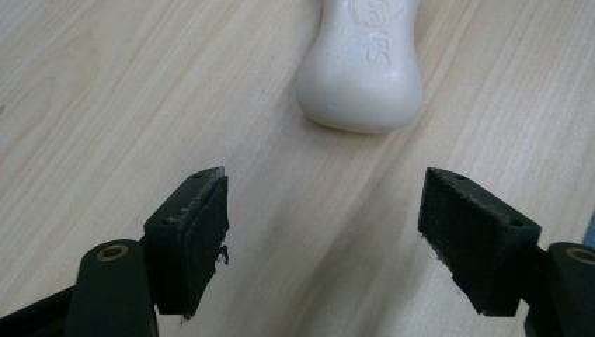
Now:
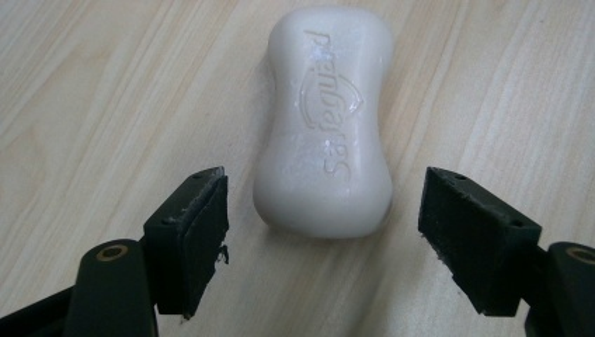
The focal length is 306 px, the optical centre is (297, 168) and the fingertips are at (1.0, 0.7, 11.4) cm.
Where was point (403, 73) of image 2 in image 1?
[437, 7]
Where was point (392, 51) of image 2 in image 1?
out of view
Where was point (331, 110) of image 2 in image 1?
[376, 11]
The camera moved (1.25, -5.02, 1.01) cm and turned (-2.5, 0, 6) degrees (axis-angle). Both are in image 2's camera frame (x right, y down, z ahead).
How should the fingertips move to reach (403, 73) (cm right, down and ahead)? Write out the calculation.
In image 1: (437, 7)
Lens distortion: small
Without the rotation = (437, 7) rotated by (2.5, 0, -6) degrees = (422, -25)
Disparity in y = -25 - 73 = -98 px
Pixels from centre = -25 - 168 = -193 px
Depth = (focal length * move down - pixels from centre * move ahead) / disparity = (306 * (-5.02) - (-193) * 1.01) / (-98) = (-1536.12 - (-194.93)) / (-98) = -1341.19 / (-98) = 13.7 cm
Right of the camera = (x - centre x) * depth / focal length = (403 - 297) * 13.7 / 306 = 4.7 cm
Down from the camera = (y - centre y) * depth / focal length = (73 - 168) * 13.7 / 306 = -4.3 cm
From the fingertips = (right, down, depth) - fingertips = (4.7, -4.3, 13.7) - (1.0, 0.7, 11.4) = (3.7, -5.0, 2.3) cm
Between the fingers? no
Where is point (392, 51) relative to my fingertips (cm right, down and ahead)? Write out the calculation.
In image 1: out of view, so can't triangulate
Estimated depth: about 12.1 cm
Right of the camera = (x - centre x) * depth / focal length = (392 - 297) * 12.1 / 306 = 3.8 cm
Down from the camera = (y - centre y) * depth / focal length = (51 - 168) * 12.1 / 306 = -4.6 cm
From the fingertips = (right, down, depth) - fingertips = (3.8, -4.6, 12.1) - (1.0, 0.7, 11.4) = (2.8, -5.3, 0.7) cm
Between the fingers? no
